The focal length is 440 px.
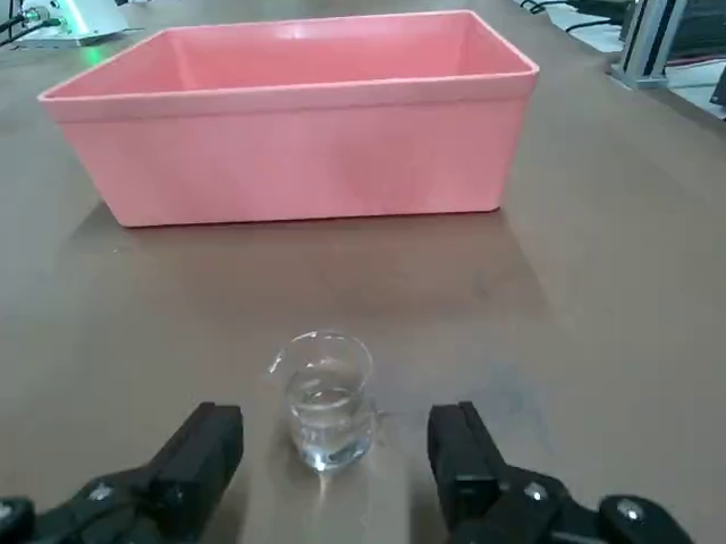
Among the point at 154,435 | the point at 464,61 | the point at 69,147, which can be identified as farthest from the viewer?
the point at 69,147

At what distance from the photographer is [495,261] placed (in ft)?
0.949

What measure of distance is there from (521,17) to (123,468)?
1.099 meters

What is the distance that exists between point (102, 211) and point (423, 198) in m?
0.268

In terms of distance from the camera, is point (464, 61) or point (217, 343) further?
point (464, 61)

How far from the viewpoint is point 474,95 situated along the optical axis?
27.1 centimetres

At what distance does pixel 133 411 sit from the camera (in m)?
0.212

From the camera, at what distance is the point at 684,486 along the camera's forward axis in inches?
6.77

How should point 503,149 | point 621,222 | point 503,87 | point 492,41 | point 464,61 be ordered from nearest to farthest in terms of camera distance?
point 503,87 < point 503,149 < point 621,222 < point 492,41 < point 464,61

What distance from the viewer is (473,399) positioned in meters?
0.208

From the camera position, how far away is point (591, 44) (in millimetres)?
732

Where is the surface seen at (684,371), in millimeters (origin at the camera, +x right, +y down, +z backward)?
(157, 47, -214)

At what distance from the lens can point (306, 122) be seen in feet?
0.927

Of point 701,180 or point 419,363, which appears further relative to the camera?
point 701,180

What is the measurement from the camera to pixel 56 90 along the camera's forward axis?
0.945 feet

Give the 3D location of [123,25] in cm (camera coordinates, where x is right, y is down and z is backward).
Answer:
(-56.0, -57.9, -100.1)

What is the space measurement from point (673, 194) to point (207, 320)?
0.361 meters

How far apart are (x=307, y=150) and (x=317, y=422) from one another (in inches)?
7.09

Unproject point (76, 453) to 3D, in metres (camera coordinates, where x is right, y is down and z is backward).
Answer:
(-0.131, 0.080, -0.196)

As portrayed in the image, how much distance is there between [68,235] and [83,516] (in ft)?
1.048

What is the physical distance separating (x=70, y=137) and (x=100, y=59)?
0.699 metres

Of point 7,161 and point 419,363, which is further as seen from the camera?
point 7,161

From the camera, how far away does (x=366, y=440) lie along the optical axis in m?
0.195
